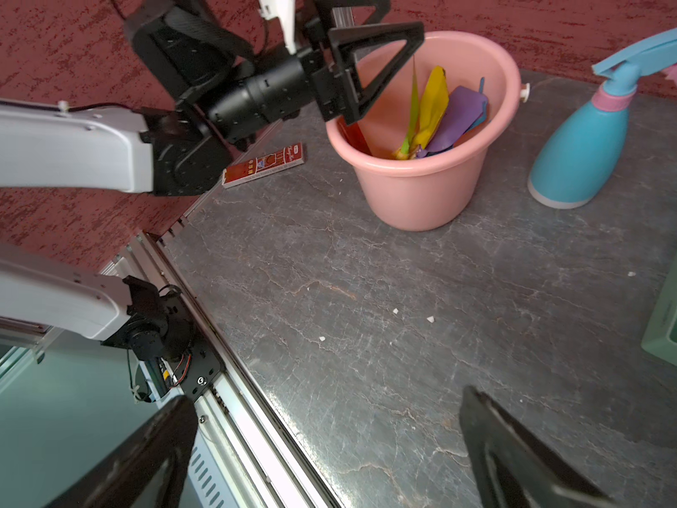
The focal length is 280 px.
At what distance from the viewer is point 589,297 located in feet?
1.209

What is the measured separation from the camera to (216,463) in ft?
1.291

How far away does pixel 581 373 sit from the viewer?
34.0 cm

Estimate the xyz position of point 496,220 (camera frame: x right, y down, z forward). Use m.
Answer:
(0.236, -0.047, 0.439)

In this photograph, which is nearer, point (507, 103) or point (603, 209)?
point (507, 103)

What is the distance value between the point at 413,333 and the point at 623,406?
22.0 centimetres

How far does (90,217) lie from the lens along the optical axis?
0.559 meters

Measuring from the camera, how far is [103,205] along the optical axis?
566mm

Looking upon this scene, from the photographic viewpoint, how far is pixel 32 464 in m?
0.465

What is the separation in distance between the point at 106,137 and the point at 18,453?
0.622 metres

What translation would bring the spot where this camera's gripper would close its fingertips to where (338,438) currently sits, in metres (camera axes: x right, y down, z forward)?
(0.003, 0.172, 0.275)

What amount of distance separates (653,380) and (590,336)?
6.0cm

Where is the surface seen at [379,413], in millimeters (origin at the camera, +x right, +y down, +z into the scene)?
(51, 190, 372)

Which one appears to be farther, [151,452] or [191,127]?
[191,127]

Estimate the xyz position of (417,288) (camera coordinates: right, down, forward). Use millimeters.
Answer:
(115, 46, 426)

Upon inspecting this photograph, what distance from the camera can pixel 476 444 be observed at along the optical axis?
0.091 meters

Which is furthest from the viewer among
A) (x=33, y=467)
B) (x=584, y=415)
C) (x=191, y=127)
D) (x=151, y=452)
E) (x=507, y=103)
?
(x=33, y=467)

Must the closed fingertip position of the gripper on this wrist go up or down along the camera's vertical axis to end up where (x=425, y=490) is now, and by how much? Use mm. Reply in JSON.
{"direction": "down", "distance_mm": 199}

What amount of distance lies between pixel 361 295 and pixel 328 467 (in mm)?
212

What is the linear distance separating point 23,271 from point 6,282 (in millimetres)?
14

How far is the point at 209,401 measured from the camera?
43.4cm

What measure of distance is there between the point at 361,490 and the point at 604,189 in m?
0.494

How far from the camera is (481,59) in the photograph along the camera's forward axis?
34.4 centimetres

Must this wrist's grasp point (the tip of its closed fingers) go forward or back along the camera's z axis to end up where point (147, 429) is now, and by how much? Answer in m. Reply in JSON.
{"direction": "back", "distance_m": 0.022}

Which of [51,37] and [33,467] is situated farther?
[33,467]

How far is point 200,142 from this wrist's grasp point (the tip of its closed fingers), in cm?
25.0

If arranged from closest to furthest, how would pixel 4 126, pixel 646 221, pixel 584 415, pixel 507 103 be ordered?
1. pixel 4 126
2. pixel 507 103
3. pixel 584 415
4. pixel 646 221
